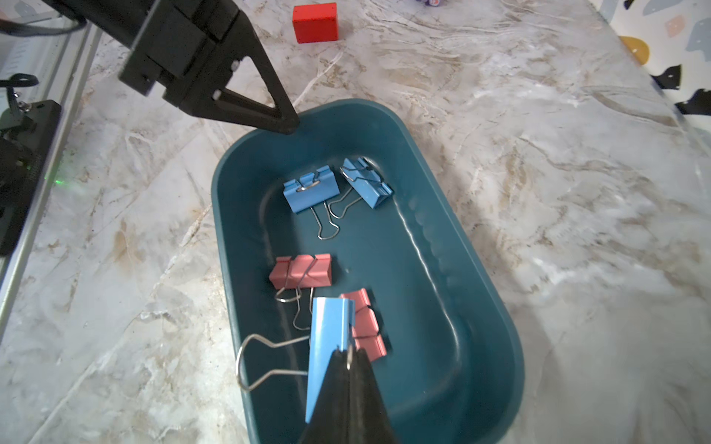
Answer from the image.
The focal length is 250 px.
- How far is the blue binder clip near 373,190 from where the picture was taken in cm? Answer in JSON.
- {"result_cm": 23.6}
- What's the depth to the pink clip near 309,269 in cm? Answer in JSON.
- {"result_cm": 21.6}
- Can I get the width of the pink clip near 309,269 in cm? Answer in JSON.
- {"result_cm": 2.7}
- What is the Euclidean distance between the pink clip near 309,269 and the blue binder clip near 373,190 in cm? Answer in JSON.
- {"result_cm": 9.0}
